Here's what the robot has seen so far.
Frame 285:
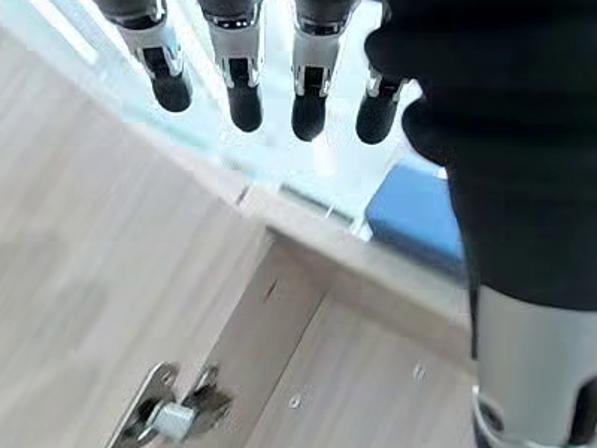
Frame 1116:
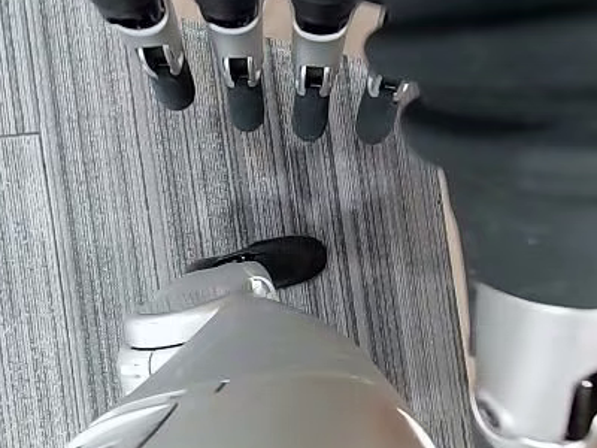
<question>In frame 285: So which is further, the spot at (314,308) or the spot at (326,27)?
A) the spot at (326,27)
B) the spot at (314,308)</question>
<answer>B</answer>
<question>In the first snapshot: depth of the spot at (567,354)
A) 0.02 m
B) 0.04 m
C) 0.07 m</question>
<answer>C</answer>
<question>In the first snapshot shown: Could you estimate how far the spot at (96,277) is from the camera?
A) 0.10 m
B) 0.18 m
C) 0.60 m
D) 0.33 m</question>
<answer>B</answer>
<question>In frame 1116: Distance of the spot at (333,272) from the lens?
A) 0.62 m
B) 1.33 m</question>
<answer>A</answer>
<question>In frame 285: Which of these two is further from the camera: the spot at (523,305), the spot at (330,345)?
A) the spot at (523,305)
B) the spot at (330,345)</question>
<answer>B</answer>
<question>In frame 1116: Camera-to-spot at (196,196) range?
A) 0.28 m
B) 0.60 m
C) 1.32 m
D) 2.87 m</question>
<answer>B</answer>
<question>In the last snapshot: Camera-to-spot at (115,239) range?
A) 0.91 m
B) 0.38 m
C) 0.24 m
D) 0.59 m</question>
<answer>D</answer>
